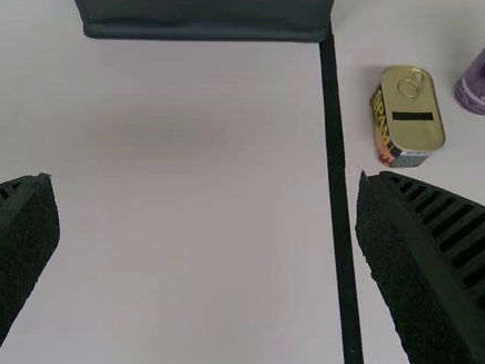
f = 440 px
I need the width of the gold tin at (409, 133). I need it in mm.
65
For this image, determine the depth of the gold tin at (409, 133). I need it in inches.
17.2
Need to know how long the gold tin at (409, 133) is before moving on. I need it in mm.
109
